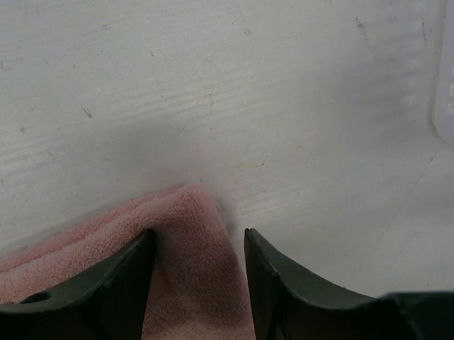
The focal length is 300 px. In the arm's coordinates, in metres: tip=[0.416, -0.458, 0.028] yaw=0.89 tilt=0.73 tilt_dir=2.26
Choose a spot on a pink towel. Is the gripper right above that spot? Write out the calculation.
Pink towel: at (198, 314)
Going straight down, the gripper lands at: (200, 232)
Offset right in the image ≈ 0.000 m
Offset up in the image ≈ -0.044 m
Image right, in the arm's axes = (cos(yaw), sin(yaw)) = (cos(0.89), sin(0.89)) = (0.629, 0.777)
Image up, in the arm's axes = (-sin(yaw), cos(yaw)) = (-0.777, 0.629)
Move = offset right × image right + offset up × image up = 0.000 × (0.629, 0.777) + (-0.044) × (-0.777, 0.629) = (0.034, -0.028) m
Target = tip + move = (0.416, -0.458) + (0.034, -0.028) = (0.450, -0.486) m
Length of the move = √(0.034² + (-0.028)²) = 0.044 m
Lined up (within 0.02 m)? 0.044 ≥ 0.02, so no
